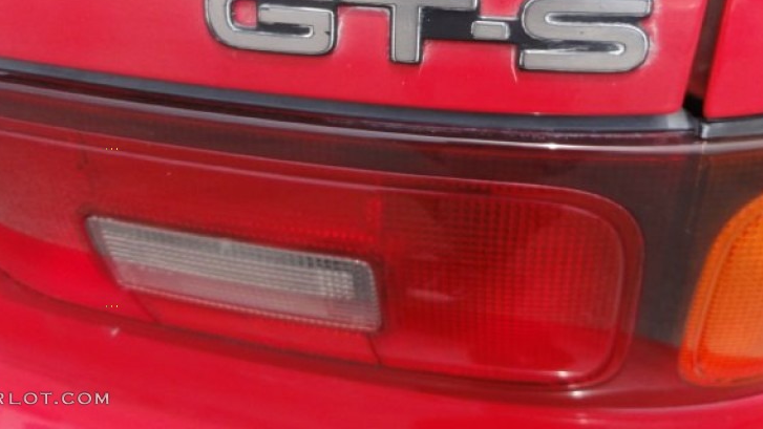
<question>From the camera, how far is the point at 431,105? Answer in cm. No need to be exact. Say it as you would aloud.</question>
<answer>Fifty-three centimetres.</answer>
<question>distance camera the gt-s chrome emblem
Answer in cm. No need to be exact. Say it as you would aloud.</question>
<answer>Fifty-two centimetres.</answer>
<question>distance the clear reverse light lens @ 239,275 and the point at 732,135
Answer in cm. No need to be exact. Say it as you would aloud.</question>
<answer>Twenty centimetres.</answer>
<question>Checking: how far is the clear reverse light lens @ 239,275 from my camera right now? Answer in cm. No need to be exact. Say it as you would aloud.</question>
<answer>Fifty-nine centimetres.</answer>
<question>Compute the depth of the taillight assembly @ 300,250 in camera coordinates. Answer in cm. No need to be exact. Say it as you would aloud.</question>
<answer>Fifty-eight centimetres.</answer>
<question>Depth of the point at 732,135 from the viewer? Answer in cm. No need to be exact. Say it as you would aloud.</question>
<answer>Fifty-three centimetres.</answer>
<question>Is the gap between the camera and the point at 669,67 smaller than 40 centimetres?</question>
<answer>No.</answer>
